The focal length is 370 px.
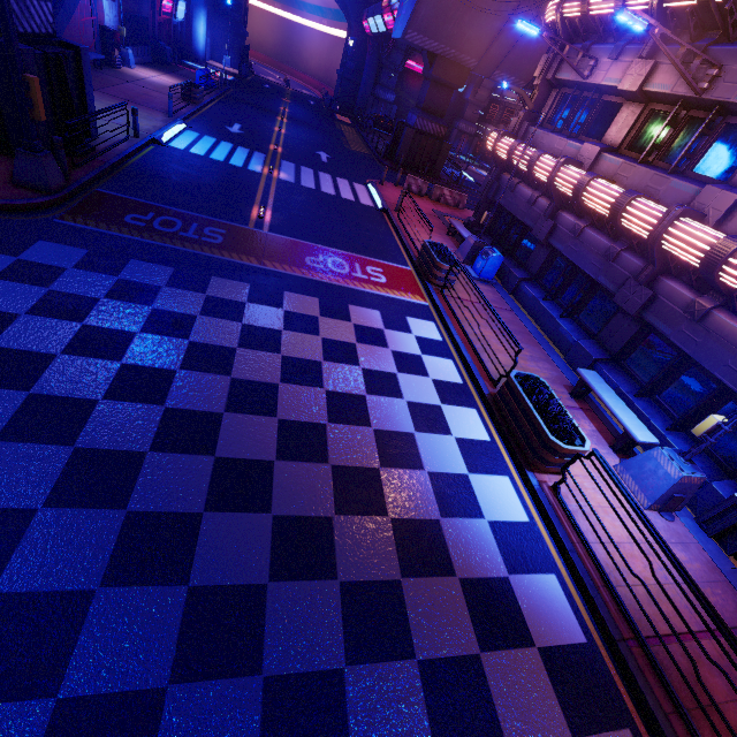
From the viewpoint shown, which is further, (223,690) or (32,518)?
(32,518)

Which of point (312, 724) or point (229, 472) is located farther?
point (229, 472)

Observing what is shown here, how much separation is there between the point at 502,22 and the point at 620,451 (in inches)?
1125

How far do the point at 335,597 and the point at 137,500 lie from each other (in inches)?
114

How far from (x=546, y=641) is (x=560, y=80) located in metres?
18.4

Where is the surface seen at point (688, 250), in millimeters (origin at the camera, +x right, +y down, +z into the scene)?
(7161, -2645, 8258)

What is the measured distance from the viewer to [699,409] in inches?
342

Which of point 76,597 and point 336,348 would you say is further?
point 336,348

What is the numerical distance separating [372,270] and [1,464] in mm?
10686

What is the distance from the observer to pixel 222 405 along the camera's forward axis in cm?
646

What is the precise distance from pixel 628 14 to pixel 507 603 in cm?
1194

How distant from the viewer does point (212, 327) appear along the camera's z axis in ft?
26.1

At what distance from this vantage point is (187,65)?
37.0 m

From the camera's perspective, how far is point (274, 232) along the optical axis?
12805 millimetres

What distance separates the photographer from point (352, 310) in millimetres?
10422

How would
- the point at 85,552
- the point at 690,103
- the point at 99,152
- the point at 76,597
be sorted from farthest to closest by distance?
the point at 99,152, the point at 690,103, the point at 85,552, the point at 76,597

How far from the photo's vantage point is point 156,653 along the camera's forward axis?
381 centimetres

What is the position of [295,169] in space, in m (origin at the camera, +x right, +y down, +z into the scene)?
(-3.94, -10.71, 19.86)

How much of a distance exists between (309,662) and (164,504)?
8.72ft

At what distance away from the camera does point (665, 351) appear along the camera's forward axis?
984cm

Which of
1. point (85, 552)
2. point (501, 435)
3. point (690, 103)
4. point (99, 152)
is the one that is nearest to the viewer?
point (85, 552)

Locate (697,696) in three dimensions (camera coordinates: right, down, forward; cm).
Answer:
(417, 416, 468)

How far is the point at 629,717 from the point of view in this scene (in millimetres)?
4754
